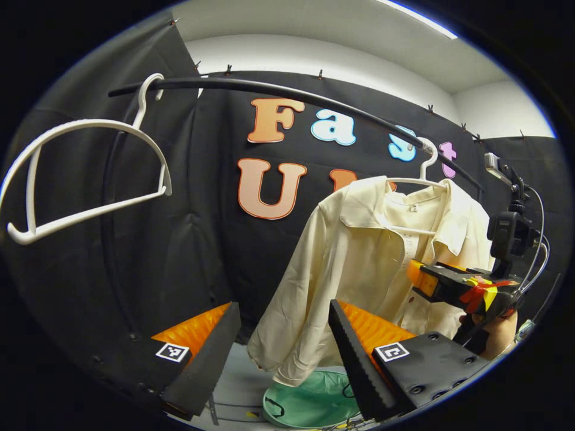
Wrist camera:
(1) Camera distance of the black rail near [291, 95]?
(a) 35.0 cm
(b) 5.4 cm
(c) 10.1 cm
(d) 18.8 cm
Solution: d
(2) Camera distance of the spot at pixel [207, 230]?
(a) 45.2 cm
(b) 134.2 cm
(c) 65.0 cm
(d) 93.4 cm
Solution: d
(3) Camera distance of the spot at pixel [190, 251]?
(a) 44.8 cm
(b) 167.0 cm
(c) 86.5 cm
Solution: c
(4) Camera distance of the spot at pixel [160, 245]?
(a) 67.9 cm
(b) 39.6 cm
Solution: a
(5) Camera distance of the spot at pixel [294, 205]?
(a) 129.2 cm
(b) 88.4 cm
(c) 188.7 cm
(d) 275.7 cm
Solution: b
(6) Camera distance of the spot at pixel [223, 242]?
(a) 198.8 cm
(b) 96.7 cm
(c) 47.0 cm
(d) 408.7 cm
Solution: b
